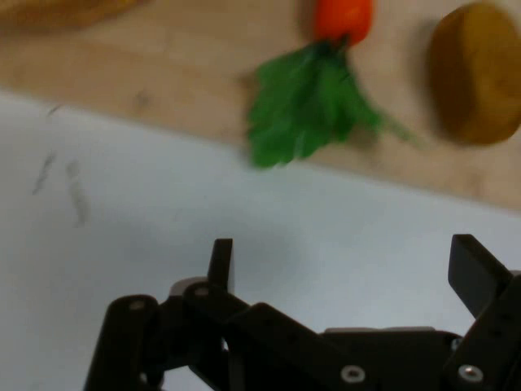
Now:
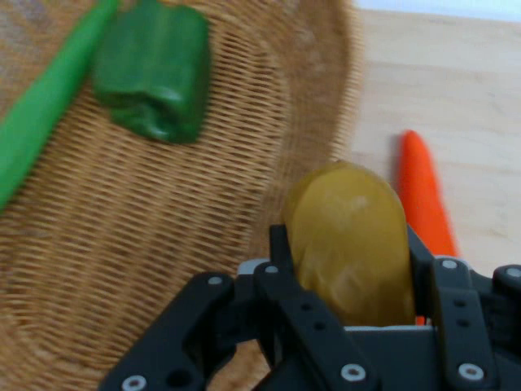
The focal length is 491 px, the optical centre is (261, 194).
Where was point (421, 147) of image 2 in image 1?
out of view
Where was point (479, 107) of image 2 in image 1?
out of view
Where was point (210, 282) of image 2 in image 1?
on the gripper
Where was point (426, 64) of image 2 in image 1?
out of view
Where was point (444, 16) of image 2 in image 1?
out of view
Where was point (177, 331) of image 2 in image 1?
on the gripper
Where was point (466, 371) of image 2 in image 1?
on the gripper
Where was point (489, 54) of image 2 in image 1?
out of view
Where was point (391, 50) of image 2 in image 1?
out of view
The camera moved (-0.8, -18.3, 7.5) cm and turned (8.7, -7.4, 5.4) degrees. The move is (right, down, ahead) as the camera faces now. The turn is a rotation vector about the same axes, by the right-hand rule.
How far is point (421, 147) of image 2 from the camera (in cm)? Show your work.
Match in image 1: out of view, so can't triangulate
Estimated depth ≈ 33.0 cm
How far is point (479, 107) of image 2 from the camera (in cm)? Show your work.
Match in image 1: out of view, so can't triangulate
Estimated depth ≈ 35.0 cm
